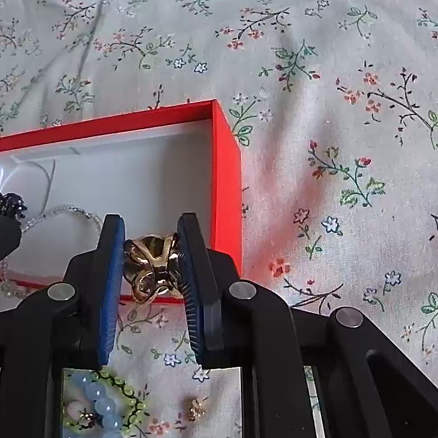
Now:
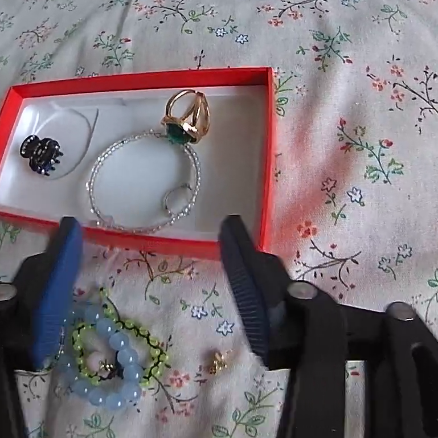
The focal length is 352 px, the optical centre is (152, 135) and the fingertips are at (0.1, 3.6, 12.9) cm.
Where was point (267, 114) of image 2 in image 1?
[215, 150]
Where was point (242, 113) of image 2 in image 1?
[194, 151]
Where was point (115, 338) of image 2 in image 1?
[91, 388]
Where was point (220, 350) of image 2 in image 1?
[198, 397]
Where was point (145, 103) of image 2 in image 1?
[98, 150]
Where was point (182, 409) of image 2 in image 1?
out of view
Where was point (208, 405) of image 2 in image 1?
out of view
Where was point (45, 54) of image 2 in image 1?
[13, 104]
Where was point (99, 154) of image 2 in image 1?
[59, 207]
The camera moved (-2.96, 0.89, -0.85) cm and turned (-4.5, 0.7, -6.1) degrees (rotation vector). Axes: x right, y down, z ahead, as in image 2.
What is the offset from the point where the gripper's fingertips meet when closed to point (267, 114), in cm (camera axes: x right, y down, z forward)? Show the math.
Match in image 1: (215, 150)
Lens distortion: small
Corrected for the turn = (215, 150) rotated by (4.5, -0.7, 6.1) degrees = (210, 129)
Parallax in x = 210 - 267 = -57 px
Pixels from centre = 210 - 152 = 58 px
Depth = (focal length * move right - pixels from centre * move ahead) / parallax = (352 * (-2.96) - 58 * (-0.85)) / (-57) = (-1041.92 - (-49.3)) / (-57) = -992.62 / (-57) = 17.4 cm
Right of the camera: about 5.9 cm
Down from the camera: about -1.1 cm
Offset = (right, down, depth) - fingertips = (5.9, -1.1, 17.4) - (0.1, 3.6, 12.9) = (5.8, -4.7, 4.5) cm
Between the fingers? no
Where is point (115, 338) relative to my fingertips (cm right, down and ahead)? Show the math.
Match in image 1: (91, 388)
Lens distortion: too large to triangulate
Depth: about 17.8 cm
Right of the camera: about -2.1 cm
Down from the camera: about 11.6 cm
Offset = (right, down, depth) - fingertips = (-2.1, 11.6, 17.8) - (0.1, 3.6, 12.9) = (-2.2, 8.0, 4.9) cm
Between the fingers? no
